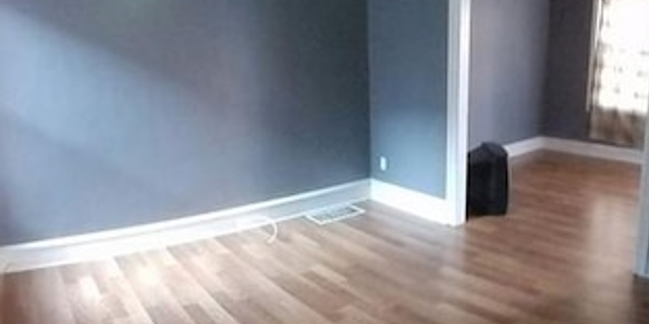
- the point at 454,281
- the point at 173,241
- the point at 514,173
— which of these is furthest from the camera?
the point at 514,173

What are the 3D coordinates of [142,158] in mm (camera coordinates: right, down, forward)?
(-1363, -28, 3970)

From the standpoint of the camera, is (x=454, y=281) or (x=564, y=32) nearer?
(x=454, y=281)

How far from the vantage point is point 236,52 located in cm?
418

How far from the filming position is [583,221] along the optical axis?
14.7 feet

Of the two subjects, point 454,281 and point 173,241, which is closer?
point 454,281

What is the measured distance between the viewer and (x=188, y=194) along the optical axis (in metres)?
4.18

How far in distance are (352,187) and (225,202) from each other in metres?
1.24

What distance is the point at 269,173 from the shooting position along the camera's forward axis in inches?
177

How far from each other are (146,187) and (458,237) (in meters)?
2.39

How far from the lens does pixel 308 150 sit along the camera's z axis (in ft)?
15.3

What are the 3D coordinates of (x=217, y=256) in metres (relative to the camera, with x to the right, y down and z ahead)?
(-0.79, 0.68, 3.94)

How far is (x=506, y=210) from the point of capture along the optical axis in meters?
4.69

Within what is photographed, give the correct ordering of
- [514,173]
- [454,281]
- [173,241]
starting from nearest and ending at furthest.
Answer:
[454,281], [173,241], [514,173]

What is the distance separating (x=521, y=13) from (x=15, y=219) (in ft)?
17.9

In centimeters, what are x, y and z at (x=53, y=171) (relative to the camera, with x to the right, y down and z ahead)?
(-191, 6, 372)

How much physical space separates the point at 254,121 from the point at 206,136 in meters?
0.42

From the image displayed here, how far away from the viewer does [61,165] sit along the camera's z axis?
12.2 ft

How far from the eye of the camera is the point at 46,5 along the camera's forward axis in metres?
3.48

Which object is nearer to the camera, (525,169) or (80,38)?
(80,38)

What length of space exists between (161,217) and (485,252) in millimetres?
2415

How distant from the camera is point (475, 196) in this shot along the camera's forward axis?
4667mm

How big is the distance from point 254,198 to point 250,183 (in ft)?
0.43
